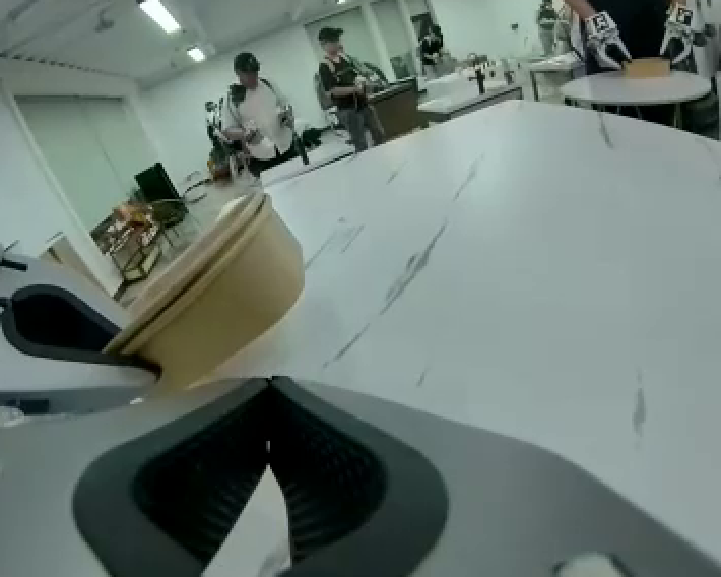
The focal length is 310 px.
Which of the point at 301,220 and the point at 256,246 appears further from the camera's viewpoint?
the point at 301,220

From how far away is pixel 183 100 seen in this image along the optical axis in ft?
12.325

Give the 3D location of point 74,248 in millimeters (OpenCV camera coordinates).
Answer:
(-2761, -290, 2154)

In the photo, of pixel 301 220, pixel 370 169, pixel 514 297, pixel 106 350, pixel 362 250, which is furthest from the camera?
pixel 370 169

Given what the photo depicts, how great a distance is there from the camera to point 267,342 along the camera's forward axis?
252 mm

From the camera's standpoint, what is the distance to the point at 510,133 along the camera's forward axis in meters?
0.478

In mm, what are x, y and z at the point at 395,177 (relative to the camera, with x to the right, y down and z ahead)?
(58, -168, 463)

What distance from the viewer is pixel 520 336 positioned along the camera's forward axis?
0.660 ft

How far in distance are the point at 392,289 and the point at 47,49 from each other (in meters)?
4.337

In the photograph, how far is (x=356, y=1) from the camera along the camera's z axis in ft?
13.313

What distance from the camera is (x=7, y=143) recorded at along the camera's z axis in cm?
138.5

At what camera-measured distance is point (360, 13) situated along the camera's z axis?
4.137 meters

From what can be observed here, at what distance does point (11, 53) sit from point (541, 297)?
166.80 inches

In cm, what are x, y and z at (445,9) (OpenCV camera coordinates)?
(190.7, -490.0, 436.8)

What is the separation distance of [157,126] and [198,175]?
3.657ft

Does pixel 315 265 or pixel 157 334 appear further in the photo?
pixel 315 265

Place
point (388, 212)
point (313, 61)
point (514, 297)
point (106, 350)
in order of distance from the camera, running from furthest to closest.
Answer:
point (313, 61), point (388, 212), point (514, 297), point (106, 350)

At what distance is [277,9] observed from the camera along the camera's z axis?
11.858 feet

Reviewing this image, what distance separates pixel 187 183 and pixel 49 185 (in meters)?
2.450

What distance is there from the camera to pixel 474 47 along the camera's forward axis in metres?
4.747

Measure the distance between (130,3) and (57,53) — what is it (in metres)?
1.158

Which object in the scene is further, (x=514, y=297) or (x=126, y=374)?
(x=514, y=297)

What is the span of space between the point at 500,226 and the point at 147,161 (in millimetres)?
5516
